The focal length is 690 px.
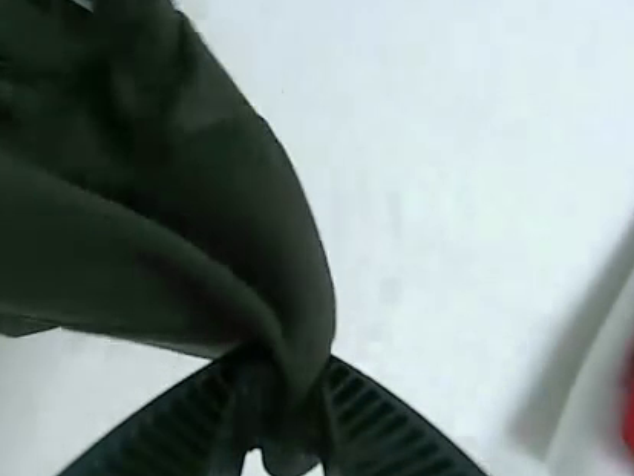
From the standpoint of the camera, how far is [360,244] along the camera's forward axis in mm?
242

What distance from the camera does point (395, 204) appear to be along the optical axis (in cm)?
24.5

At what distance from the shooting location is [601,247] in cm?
25.3

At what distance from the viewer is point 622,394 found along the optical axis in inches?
8.94

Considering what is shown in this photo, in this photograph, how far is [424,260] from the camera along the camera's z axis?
0.24 metres

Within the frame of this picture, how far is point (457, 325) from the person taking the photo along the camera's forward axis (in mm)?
244

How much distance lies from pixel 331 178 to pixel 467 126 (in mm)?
53

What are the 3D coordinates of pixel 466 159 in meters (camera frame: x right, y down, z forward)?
(0.054, -0.028, 0.249)

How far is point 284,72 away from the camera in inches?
9.61

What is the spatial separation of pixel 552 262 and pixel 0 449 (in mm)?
199

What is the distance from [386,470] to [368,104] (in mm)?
170

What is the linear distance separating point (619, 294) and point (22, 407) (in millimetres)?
208

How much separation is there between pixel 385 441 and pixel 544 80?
19.0cm

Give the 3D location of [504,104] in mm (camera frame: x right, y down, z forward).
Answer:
(68, -48, 253)

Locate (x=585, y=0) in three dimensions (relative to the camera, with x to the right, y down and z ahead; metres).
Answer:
(0.100, -0.088, 0.260)

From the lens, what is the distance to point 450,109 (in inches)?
9.85

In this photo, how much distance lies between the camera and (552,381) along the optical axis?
0.25 metres

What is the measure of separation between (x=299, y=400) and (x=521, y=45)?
17.6cm
